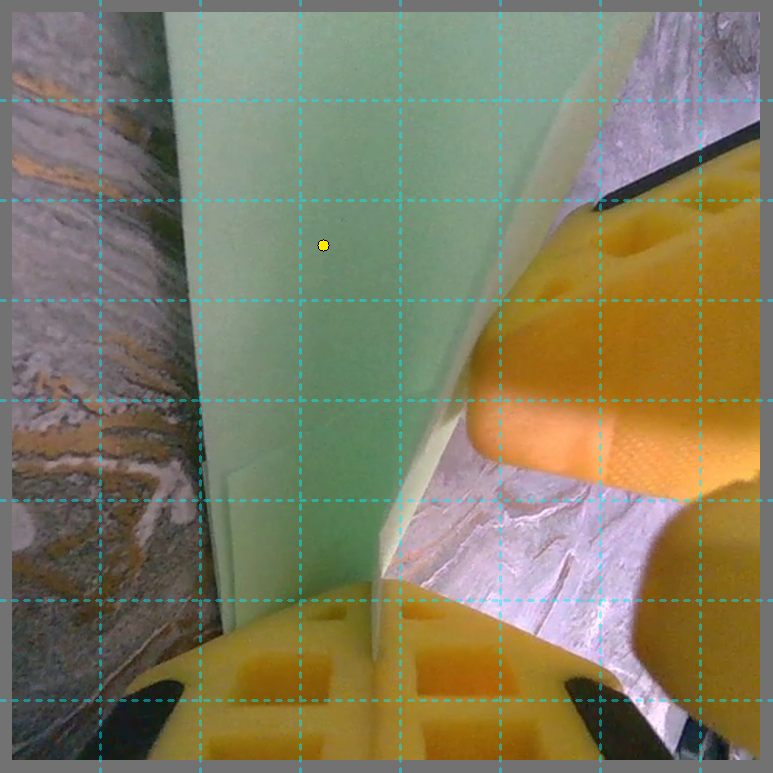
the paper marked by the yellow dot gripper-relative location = left by 1cm, then up by 6cm, then forward by 1cm
